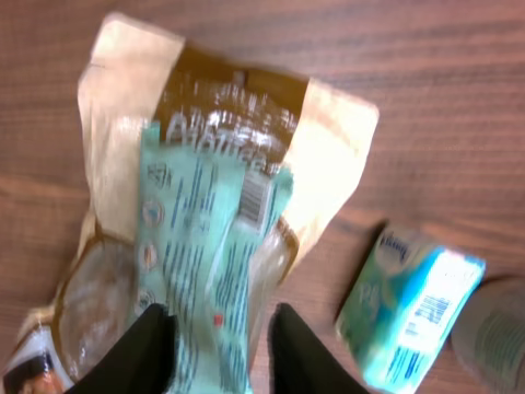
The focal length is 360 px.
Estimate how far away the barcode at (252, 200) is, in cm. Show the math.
Actual span ≈ 1.3 cm
Opposite edges: (241, 198), (267, 203)
Apparent span = √((267 − 241)² + (203 − 198)²) = 26 px
Depth = focal length × actual span ÷ apparent span = 360 × 1.3 ÷ 26 = 18.0 cm
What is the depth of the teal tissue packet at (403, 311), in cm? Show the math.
Actual span ≈ 5.0 cm
Opposite edges: (354, 286), (448, 334)
Apparent span = √((448 − 354)² + (334 − 286)²) = 106 px
Depth = focal length × actual span ÷ apparent span = 360 × 5.0 ÷ 106 = 17.0 cm
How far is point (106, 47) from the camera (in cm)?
18.9
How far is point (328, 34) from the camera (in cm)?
18.5
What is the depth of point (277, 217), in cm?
17.1
